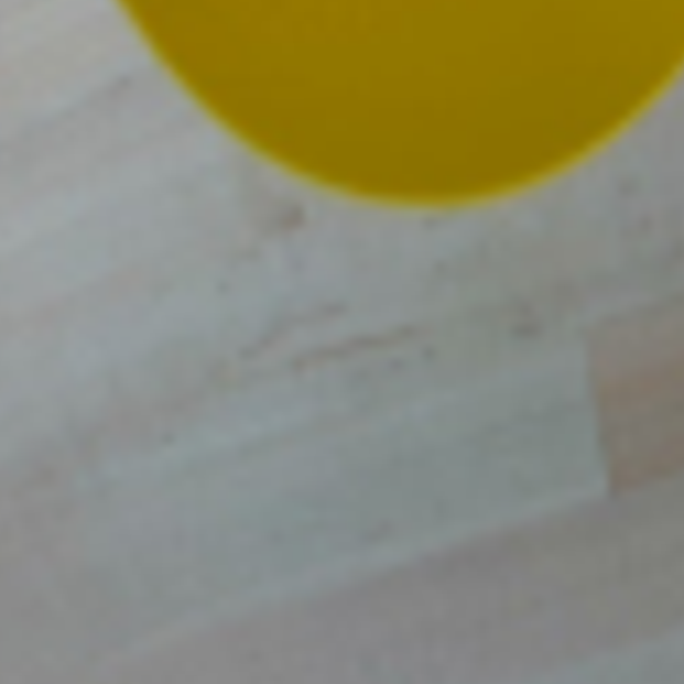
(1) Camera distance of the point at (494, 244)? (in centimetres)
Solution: 27.5 centimetres
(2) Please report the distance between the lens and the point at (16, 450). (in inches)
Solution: 11.8 inches
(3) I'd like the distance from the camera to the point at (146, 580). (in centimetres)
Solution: 31.3 centimetres
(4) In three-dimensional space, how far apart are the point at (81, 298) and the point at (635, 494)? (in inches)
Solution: 4.9 inches
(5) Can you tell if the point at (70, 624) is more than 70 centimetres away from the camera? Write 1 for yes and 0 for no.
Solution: 0
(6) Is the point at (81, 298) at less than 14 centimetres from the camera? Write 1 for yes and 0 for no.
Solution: 0
